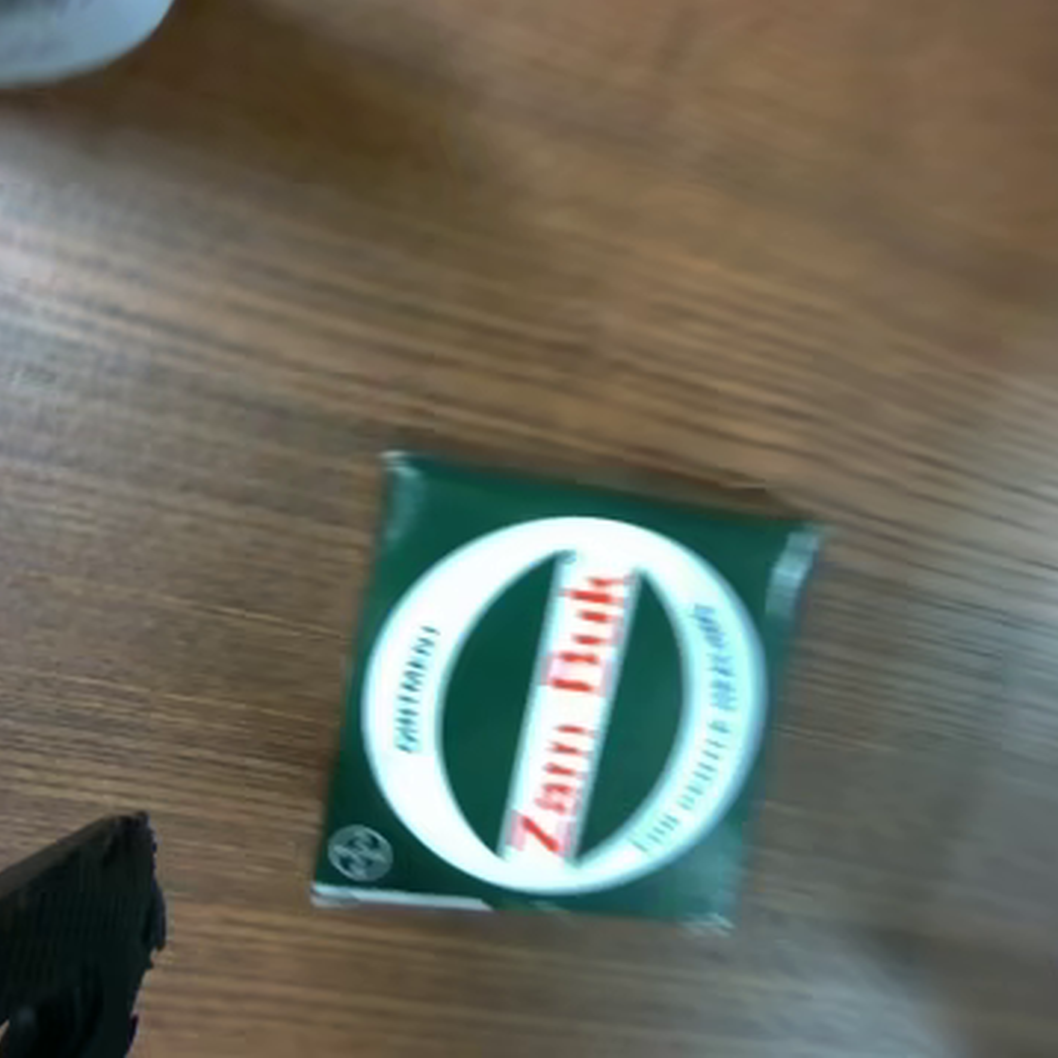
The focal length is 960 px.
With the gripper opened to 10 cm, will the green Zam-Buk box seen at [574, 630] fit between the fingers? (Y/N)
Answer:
Y
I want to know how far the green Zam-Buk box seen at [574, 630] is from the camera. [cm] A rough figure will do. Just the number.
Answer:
14
